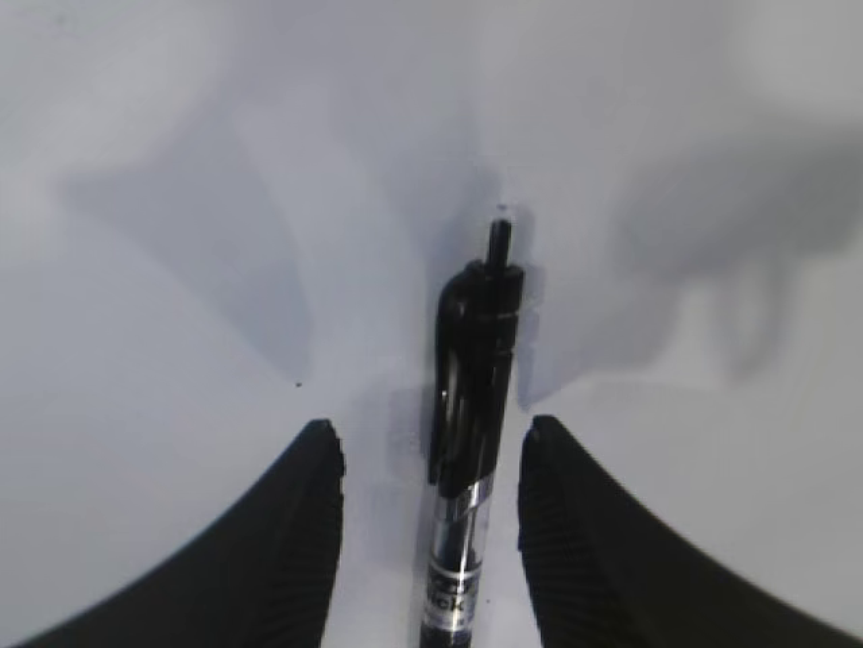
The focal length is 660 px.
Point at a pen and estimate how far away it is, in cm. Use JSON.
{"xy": [480, 300], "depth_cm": 12.3}
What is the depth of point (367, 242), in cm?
12.6
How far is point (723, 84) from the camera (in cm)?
12.3
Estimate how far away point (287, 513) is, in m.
0.084
